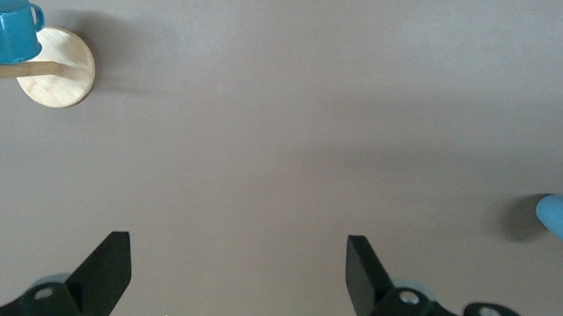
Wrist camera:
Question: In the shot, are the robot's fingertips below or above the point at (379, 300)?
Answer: above

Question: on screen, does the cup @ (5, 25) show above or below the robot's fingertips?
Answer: above

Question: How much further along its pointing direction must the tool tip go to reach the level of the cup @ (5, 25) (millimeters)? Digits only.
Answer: 291

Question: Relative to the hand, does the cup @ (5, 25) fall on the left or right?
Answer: left

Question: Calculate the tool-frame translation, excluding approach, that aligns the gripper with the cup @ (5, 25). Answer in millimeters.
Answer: 302 left, 149 up

